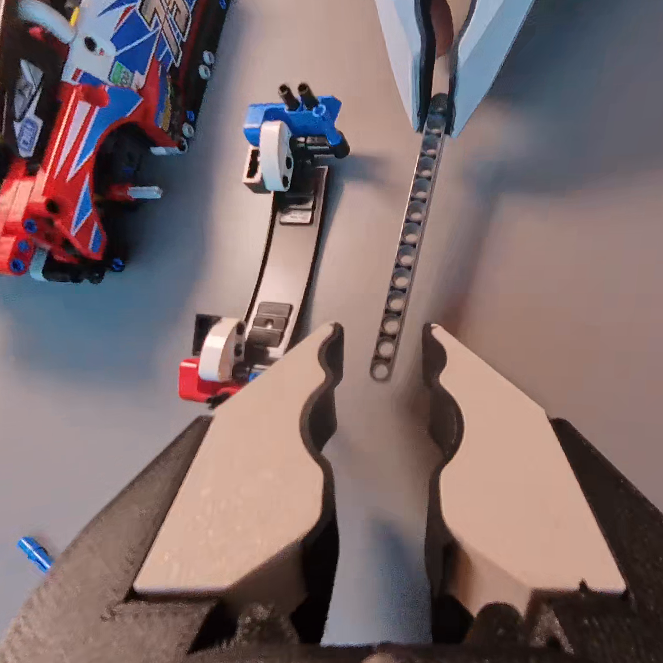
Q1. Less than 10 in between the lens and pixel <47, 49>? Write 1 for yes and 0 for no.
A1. 1

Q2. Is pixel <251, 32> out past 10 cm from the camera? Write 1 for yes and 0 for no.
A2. 1

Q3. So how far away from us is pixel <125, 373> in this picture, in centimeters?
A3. Roughly 21.1 cm from the viewpoint.

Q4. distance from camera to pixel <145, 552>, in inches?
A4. Depth: 2.7 in.

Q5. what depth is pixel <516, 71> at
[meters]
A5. 0.183 m.

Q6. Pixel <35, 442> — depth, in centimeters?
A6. Estimated at 21.8 cm.

